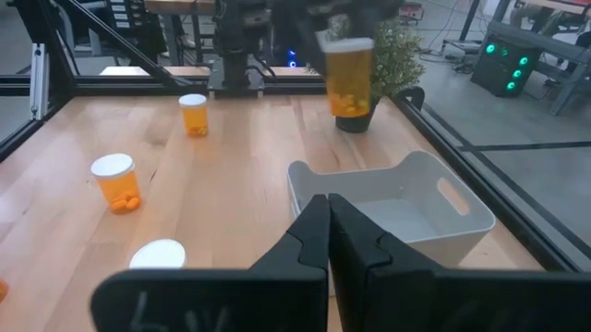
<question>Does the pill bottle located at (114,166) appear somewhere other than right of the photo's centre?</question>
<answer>yes</answer>
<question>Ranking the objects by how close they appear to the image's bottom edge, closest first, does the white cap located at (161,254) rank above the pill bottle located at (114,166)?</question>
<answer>yes</answer>
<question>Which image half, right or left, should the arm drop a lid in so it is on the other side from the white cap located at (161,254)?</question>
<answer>right</answer>
